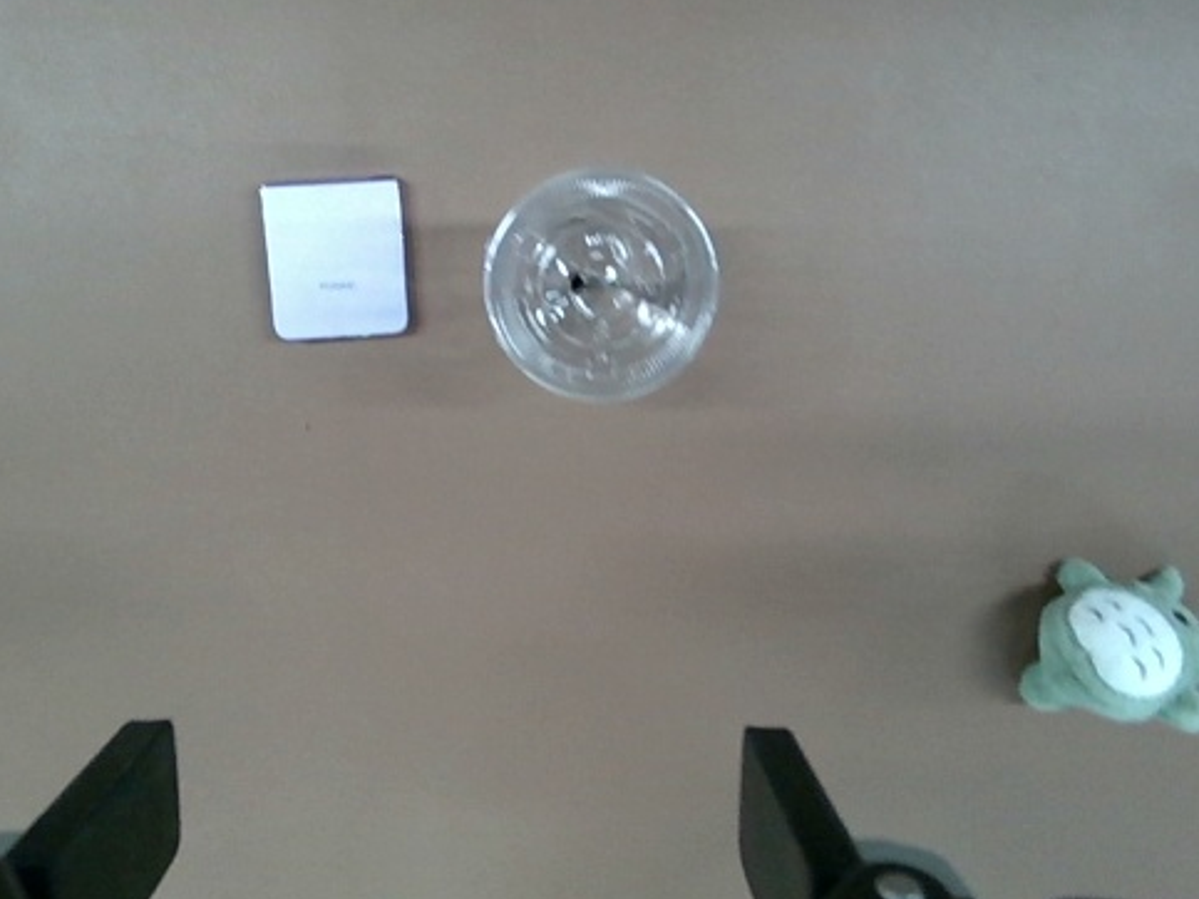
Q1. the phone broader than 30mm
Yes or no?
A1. yes

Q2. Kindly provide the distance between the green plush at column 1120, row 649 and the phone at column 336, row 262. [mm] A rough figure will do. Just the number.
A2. 487

